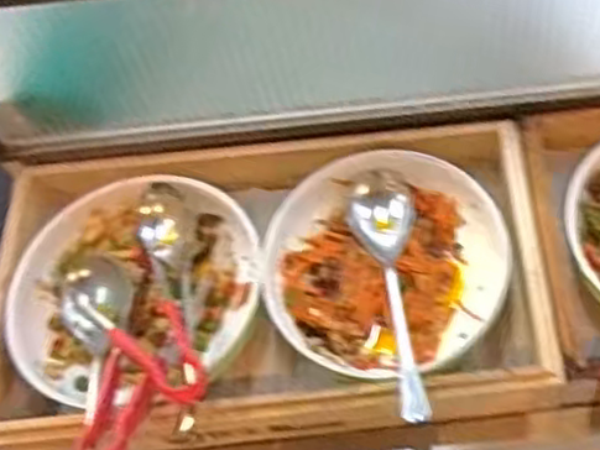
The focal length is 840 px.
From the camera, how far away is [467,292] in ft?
2.845

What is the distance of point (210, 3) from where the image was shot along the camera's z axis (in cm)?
103.3

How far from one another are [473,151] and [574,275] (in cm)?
17.7

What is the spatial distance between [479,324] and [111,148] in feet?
1.510

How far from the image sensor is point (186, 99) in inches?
42.77

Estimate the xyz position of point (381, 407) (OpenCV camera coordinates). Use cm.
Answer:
(8.1, 17.5, 83.4)

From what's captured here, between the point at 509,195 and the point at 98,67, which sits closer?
the point at 509,195

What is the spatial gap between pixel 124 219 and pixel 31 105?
16.0 centimetres

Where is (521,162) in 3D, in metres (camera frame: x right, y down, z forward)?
(0.238, -0.066, 0.881)

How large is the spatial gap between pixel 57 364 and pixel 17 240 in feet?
0.511

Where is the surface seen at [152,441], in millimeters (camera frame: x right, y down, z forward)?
(-133, 201, 855)

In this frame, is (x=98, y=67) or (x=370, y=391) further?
(x=98, y=67)

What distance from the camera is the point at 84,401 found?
867 millimetres

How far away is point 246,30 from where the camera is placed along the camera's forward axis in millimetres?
1073

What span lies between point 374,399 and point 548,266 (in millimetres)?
214

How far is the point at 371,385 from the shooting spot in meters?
0.834

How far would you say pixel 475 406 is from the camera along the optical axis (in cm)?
78.2

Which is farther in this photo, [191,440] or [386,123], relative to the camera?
[386,123]

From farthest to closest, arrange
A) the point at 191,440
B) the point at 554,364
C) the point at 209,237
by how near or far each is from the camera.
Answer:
the point at 209,237 → the point at 191,440 → the point at 554,364

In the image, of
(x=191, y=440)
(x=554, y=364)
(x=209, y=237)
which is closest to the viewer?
(x=554, y=364)

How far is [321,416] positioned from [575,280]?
0.933ft

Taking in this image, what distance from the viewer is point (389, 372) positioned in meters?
0.843

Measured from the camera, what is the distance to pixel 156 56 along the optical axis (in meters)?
1.034
